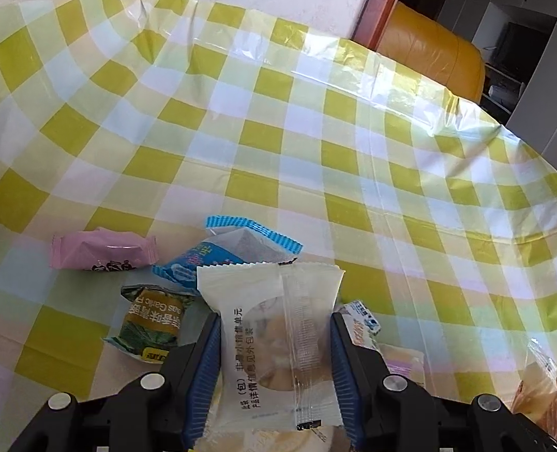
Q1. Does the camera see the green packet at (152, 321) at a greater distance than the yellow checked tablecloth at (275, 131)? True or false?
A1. False

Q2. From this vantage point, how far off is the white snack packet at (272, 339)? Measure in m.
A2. Approx. 0.110 meters

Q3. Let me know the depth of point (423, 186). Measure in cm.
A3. Approx. 45.8 centimeters

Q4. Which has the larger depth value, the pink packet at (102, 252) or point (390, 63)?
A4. Point (390, 63)

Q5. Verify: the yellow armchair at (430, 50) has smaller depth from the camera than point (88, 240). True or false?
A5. False

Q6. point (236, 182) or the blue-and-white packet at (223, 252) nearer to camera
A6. The blue-and-white packet at (223, 252)

